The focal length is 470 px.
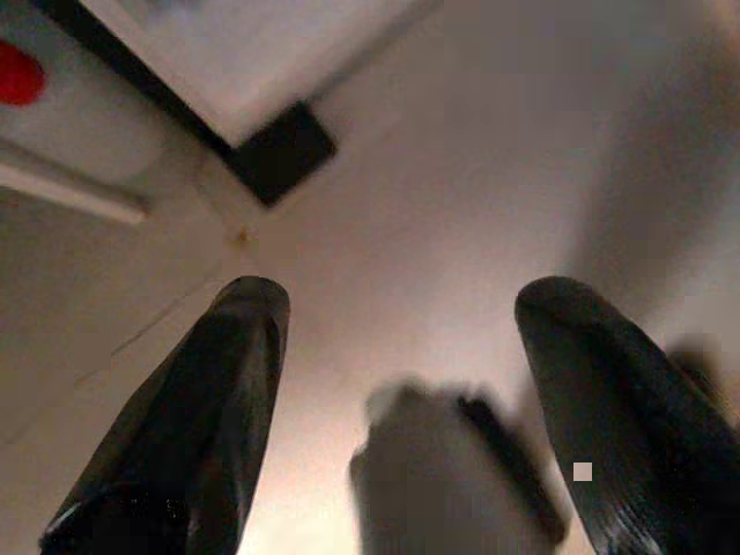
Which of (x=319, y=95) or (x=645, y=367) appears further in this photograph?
(x=319, y=95)

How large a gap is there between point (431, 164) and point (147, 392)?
1.811ft

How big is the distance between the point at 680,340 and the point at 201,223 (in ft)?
1.971

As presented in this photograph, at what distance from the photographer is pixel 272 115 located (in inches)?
20.55

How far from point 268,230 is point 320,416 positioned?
239 mm

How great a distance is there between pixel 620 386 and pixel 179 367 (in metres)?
0.061

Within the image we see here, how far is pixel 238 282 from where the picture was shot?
96 mm

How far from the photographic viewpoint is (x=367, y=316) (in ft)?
1.905

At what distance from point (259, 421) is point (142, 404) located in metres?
0.020

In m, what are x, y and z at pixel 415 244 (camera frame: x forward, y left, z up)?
(0.581, -0.051, 0.037)

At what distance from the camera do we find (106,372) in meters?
0.598

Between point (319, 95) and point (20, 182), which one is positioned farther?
point (319, 95)

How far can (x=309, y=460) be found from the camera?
0.579m

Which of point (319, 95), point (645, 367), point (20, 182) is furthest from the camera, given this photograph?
point (319, 95)

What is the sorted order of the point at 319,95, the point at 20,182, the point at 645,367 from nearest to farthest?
the point at 645,367 < the point at 20,182 < the point at 319,95

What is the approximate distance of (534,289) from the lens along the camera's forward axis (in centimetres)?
9.8

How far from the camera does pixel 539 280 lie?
0.100 m

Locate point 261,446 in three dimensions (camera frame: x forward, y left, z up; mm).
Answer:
(81, 19, -29)

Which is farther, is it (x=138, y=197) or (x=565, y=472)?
(x=138, y=197)

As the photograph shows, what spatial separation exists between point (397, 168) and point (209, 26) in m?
0.255

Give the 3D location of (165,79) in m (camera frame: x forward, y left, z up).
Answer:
(0.379, 0.167, 0.157)

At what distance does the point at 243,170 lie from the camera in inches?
22.32

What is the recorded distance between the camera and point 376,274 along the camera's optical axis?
22.92 inches
